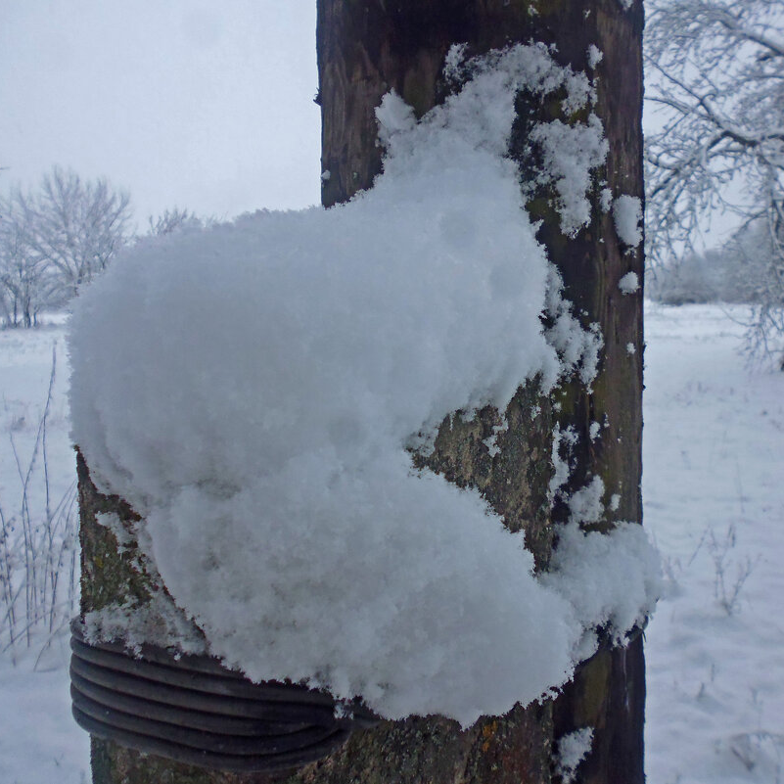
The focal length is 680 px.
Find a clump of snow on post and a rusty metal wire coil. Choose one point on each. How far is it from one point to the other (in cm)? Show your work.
Clump of snow on post: at (331, 417), depth ≈ 44.3 cm
Rusty metal wire coil: at (202, 709), depth ≈ 45.6 cm
Gap in the image plane ≈ 21.5 cm
Depth gap = 45.6 - 44.3 = 1.3 cm
Straight-line distance = sqrt(gap in the image plane^2 + depth gap^2) = sqrt(21.5^2 + 1.3^2) = 21.5 cm
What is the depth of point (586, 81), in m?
0.662
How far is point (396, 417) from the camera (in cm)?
47.3
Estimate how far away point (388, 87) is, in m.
0.641
